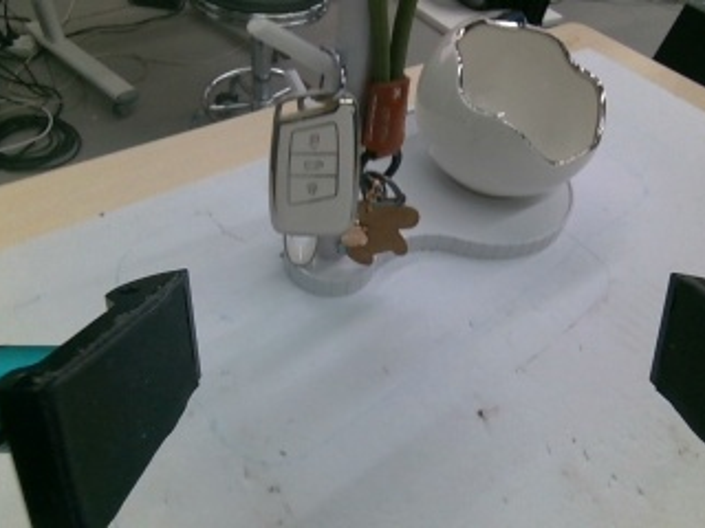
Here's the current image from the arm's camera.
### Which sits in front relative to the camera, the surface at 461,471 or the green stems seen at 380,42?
the green stems seen at 380,42

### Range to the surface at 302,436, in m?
0.24 m

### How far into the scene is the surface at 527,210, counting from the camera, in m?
0.35 m

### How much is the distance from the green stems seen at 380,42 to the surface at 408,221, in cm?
10 cm

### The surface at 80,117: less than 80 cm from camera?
no

